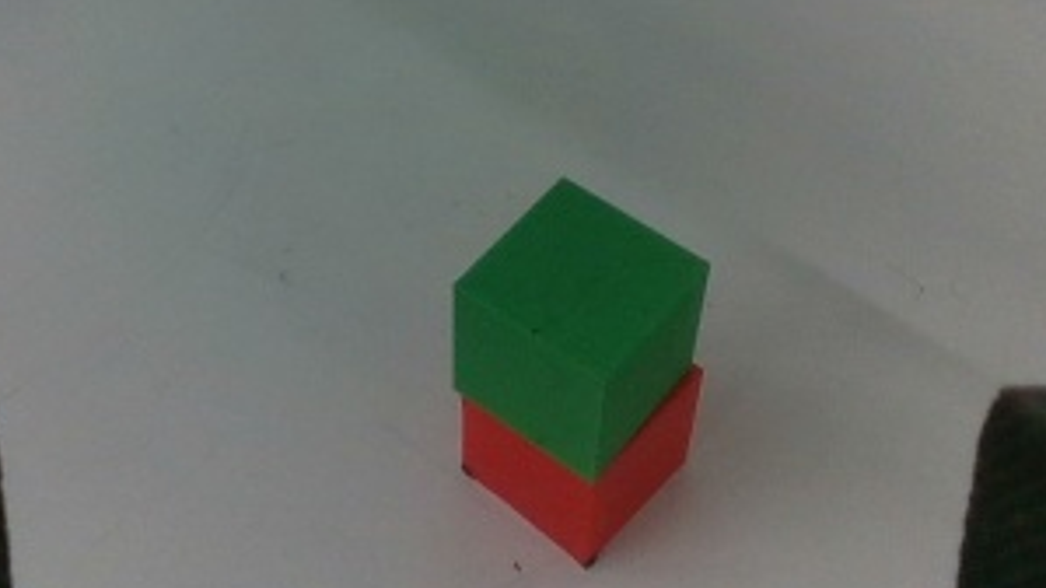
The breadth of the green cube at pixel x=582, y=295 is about 64 millimeters.
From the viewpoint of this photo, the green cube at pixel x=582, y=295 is 414 millimeters away.
